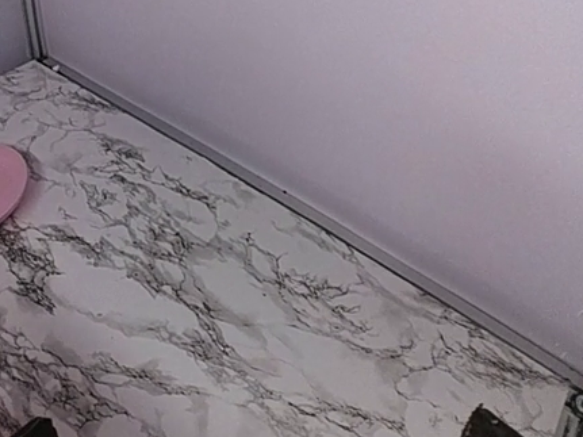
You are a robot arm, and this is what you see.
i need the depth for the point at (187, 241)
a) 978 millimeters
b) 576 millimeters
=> b)
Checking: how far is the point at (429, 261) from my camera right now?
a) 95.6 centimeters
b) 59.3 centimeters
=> b)
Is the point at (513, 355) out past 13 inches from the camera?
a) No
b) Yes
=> b)
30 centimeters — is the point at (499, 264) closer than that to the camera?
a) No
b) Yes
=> a)
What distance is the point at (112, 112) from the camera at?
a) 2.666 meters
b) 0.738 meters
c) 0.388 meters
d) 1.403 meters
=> b)
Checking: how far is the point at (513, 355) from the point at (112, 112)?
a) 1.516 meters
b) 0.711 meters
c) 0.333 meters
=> b)
